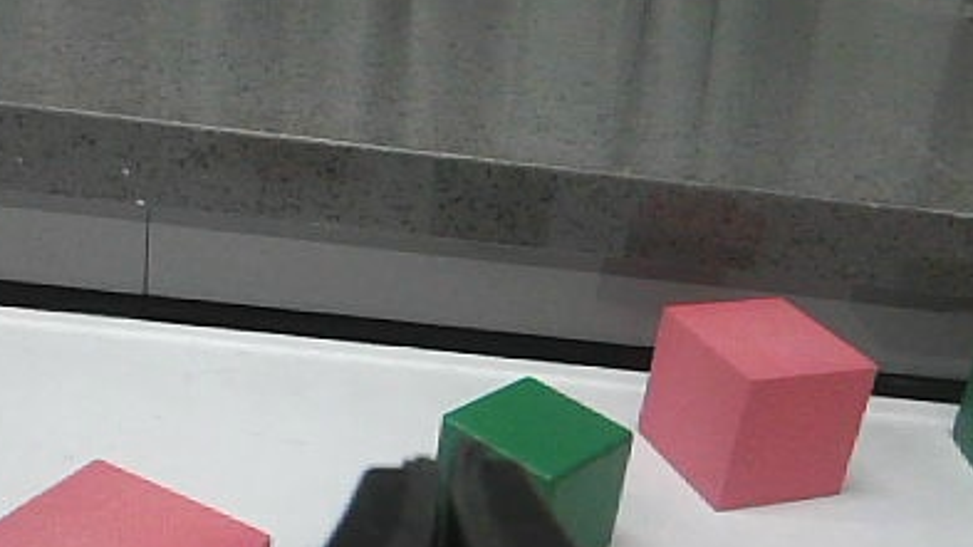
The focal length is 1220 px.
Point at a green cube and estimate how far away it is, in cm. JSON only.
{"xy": [573, 451], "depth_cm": 40.6}
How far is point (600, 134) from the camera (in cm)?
57.5
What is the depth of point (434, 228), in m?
0.536
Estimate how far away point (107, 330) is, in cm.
54.1
